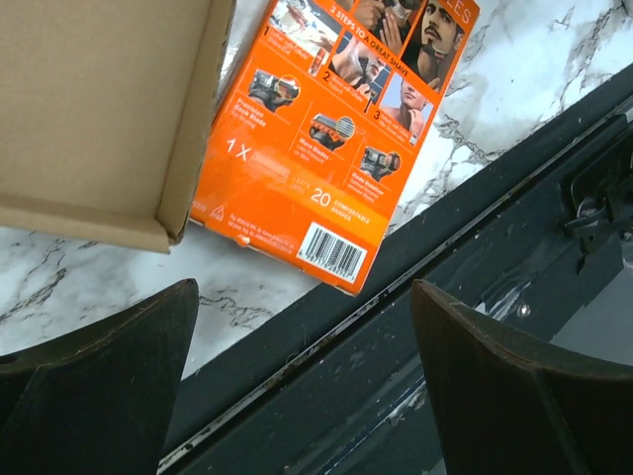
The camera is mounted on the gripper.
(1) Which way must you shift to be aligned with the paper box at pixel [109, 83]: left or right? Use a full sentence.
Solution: With respect to the fingers, the paper box at pixel [109, 83] is located on the left.
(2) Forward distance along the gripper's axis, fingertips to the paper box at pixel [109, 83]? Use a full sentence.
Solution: The paper box at pixel [109, 83] lies ahead of the gripper tips, along the gripper axis, by 0.069 meters.
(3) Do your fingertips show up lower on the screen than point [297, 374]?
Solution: No.
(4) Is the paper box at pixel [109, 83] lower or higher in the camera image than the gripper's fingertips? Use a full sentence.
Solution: The paper box at pixel [109, 83] is higher in the camera image.
